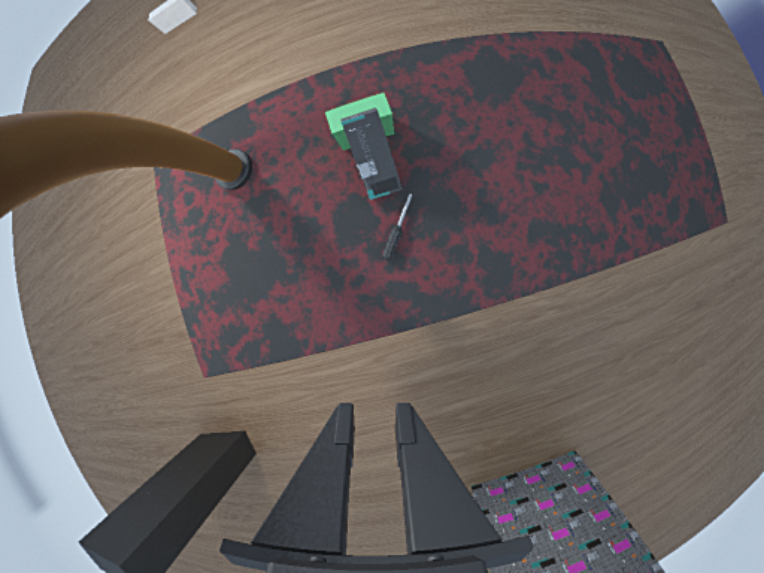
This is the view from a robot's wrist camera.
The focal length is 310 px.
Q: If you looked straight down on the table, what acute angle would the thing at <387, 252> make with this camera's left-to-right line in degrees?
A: 69
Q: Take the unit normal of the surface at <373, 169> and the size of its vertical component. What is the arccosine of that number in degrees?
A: 42
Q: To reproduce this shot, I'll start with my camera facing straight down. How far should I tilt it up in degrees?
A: 7
